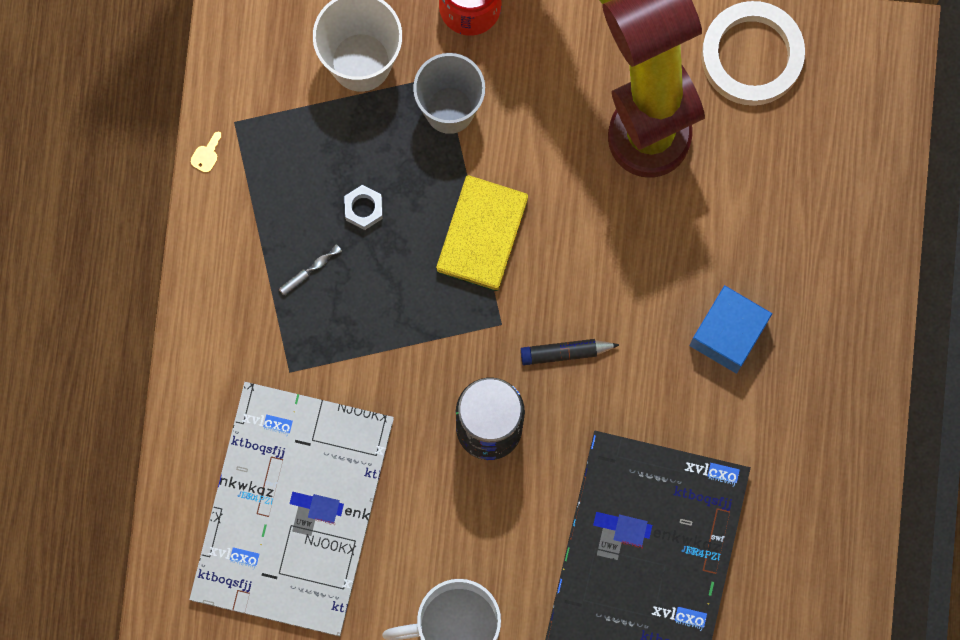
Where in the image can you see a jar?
(489, 418)

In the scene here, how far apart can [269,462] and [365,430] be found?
0.343 ft

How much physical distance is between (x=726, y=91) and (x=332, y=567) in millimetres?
647

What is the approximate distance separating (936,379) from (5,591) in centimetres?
136.5

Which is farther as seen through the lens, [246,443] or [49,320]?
[49,320]

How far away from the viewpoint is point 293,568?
3.24 m

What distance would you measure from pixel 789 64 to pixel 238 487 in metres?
0.73

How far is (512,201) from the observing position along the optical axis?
329.4cm

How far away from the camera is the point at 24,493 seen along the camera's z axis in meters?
3.95

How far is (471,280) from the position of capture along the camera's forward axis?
3284 mm

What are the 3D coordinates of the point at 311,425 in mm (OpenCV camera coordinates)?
(-175, 109, 3267)

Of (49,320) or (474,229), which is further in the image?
(49,320)

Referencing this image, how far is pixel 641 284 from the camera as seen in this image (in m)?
3.31

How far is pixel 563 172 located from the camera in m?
3.32

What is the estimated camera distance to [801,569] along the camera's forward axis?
10.696 ft

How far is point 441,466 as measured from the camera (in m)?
3.27

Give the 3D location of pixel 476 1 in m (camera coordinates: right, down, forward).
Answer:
(-0.004, -0.328, 3.244)
